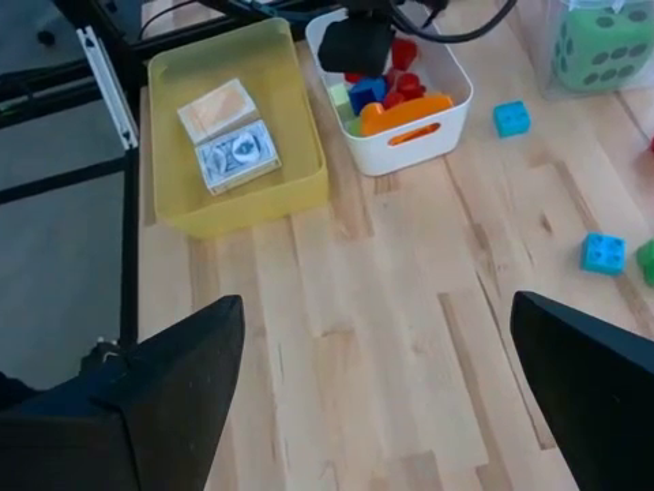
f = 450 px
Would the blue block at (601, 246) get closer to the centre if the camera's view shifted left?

No

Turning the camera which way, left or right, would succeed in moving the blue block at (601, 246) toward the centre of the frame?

Right

